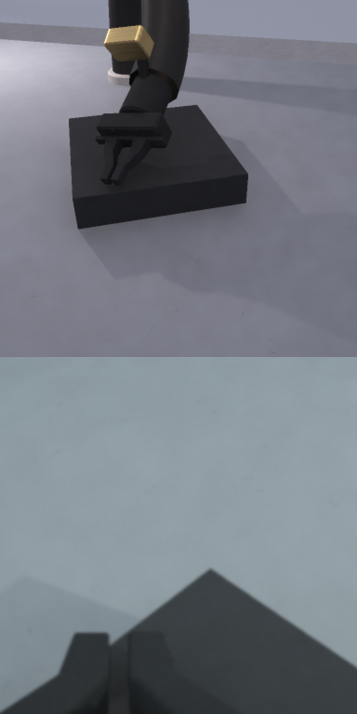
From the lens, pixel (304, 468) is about 28.0 centimeters away.
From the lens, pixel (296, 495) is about 26.5 centimeters away.
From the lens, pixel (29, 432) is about 33.8 centimeters away.
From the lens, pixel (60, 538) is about 25.9 centimeters away.
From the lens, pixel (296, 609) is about 21.5 centimeters away.
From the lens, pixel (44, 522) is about 26.9 centimeters away.
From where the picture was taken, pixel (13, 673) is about 20.5 centimeters away.
